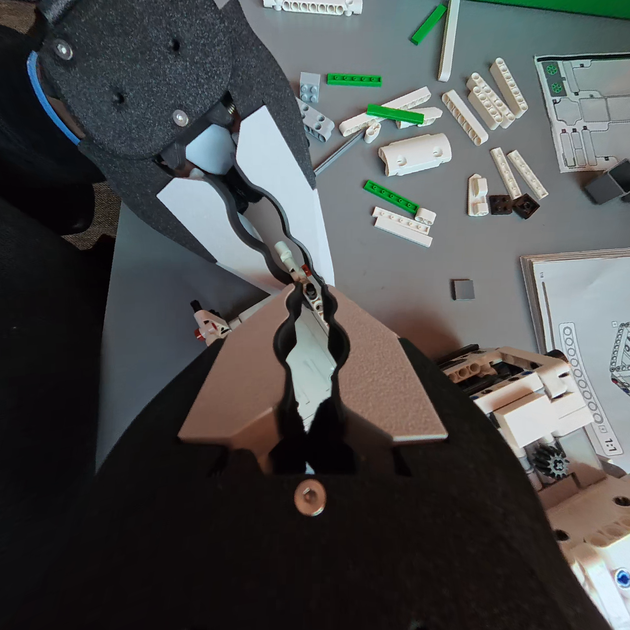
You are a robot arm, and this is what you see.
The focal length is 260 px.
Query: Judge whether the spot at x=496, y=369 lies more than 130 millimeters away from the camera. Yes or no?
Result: Yes
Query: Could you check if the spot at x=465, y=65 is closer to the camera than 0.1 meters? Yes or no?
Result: No
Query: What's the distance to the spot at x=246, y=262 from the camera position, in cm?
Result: 14.5 centimeters
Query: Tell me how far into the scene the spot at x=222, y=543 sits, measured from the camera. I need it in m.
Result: 0.044 meters
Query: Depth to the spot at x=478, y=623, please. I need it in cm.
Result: 3.7 centimeters
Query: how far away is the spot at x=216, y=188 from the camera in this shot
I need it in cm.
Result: 12.7 centimeters
